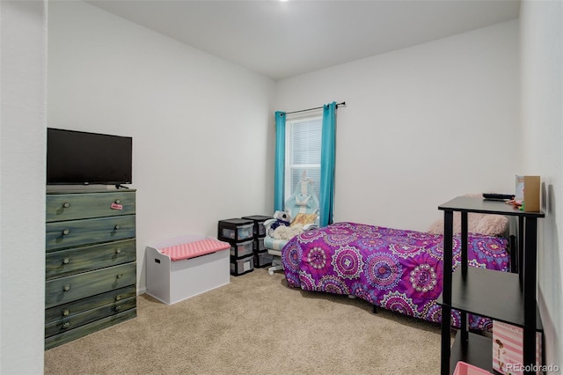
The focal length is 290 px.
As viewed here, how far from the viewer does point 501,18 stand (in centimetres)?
283

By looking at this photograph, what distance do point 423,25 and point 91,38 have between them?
127 inches

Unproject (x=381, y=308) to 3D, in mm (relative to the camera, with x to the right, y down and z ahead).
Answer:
(916, 1110, 2625)

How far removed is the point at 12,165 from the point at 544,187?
1.83 m

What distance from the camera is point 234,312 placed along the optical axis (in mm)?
2539

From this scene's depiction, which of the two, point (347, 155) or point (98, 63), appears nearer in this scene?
point (98, 63)

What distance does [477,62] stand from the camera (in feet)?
9.96

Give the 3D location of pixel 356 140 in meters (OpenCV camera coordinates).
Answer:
(1.02, -0.64, 3.89)

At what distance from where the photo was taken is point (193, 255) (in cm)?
288

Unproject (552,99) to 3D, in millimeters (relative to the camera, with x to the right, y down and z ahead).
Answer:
(989, -322, 1042)

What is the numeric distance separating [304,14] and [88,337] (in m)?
3.32

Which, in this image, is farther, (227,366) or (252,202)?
(252,202)

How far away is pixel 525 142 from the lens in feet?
7.32

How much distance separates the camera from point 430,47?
3.31 meters

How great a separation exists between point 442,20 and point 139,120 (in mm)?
3241

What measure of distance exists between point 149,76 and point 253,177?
193 centimetres

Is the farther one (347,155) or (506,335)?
(347,155)

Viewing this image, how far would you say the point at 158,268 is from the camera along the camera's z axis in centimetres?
287

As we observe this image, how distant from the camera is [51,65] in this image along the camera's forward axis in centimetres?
238

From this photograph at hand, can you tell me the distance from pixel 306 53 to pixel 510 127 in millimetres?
2385

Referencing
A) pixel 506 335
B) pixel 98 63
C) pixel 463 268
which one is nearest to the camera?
pixel 506 335

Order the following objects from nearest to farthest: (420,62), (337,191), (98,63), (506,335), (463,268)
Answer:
1. (506,335)
2. (463,268)
3. (98,63)
4. (420,62)
5. (337,191)

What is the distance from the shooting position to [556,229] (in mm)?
956
